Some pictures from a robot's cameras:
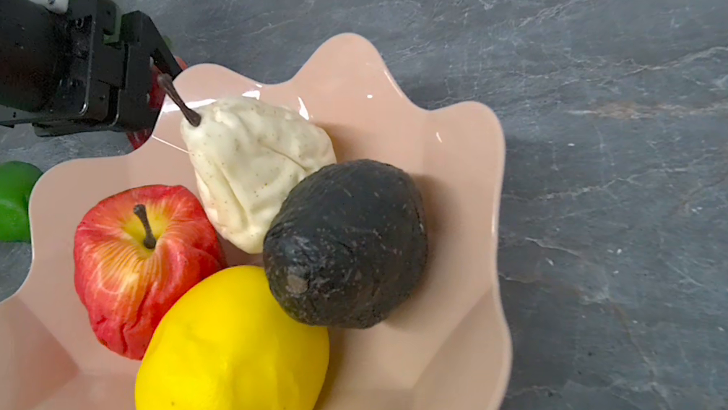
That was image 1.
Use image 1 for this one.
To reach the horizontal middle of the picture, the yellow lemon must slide right.
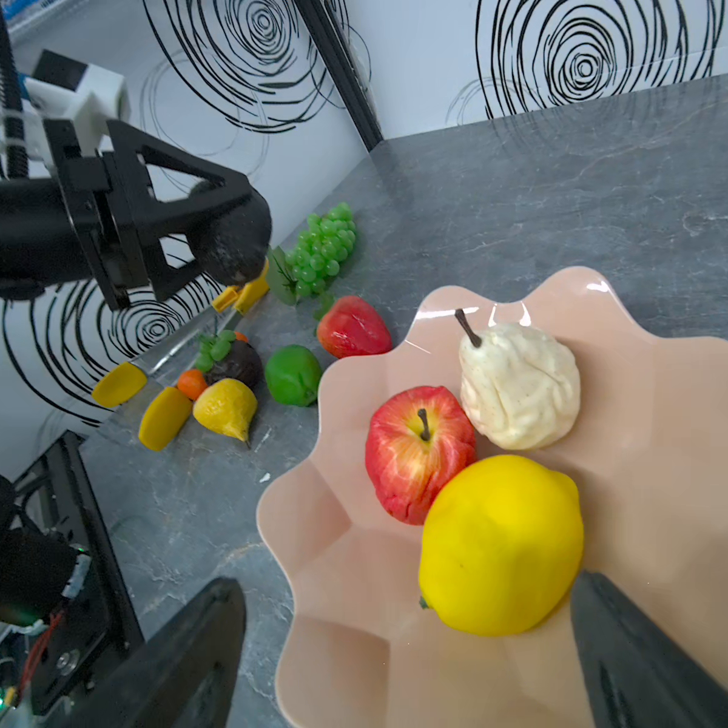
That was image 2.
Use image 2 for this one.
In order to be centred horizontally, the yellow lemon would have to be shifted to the left.
